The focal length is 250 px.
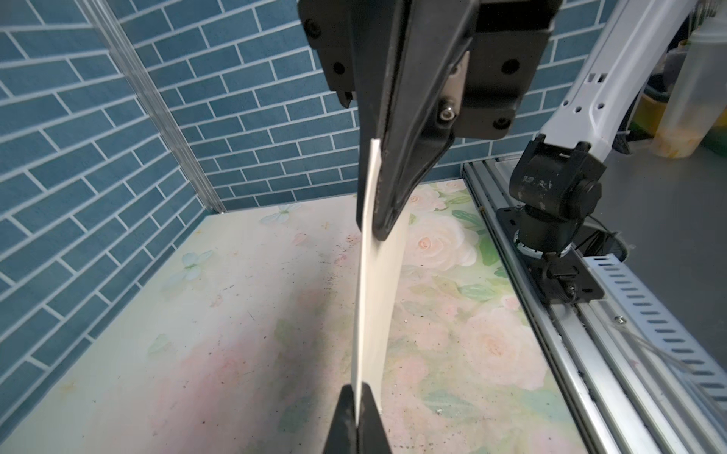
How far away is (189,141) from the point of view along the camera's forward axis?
26.81 inches

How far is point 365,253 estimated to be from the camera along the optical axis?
92 mm

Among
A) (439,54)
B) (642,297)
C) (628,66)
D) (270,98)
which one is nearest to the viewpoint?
(439,54)

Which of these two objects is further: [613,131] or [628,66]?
[613,131]

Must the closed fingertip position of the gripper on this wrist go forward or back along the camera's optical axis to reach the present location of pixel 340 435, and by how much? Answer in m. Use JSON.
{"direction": "back", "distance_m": 0.025}

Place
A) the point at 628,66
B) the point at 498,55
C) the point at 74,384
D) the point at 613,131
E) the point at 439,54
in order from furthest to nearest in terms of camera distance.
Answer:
the point at 74,384 → the point at 613,131 → the point at 628,66 → the point at 498,55 → the point at 439,54

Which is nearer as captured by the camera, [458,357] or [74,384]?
[458,357]

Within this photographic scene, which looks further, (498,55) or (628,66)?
(628,66)

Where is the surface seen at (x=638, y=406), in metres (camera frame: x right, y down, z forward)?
(0.273, 0.140, 0.243)

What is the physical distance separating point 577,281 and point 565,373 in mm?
123

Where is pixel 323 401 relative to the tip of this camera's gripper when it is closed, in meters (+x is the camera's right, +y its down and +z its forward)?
(-0.035, 0.119, 0.208)

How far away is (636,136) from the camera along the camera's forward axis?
1.793 feet

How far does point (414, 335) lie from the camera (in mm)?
339

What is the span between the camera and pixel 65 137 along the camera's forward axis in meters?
0.463

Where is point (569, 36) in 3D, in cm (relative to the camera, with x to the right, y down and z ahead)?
(40.6, -37.2, 48.0)

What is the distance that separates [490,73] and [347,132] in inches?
21.57

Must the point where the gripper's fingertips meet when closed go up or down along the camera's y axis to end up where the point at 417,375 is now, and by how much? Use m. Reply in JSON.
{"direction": "down", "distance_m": 0.090}

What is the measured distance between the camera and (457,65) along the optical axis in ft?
0.308

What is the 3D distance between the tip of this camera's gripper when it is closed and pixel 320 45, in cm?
14.2

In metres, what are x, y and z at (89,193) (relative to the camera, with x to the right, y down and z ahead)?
(-0.508, -0.100, 0.491)

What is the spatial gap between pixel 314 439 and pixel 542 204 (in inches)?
14.46

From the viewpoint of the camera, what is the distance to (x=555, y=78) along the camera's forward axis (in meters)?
0.520

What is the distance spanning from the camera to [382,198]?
3.68 inches

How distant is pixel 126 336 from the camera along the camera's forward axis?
1.487 ft

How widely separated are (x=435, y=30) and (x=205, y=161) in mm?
785

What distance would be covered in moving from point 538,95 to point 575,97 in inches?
12.85

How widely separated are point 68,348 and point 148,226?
260mm
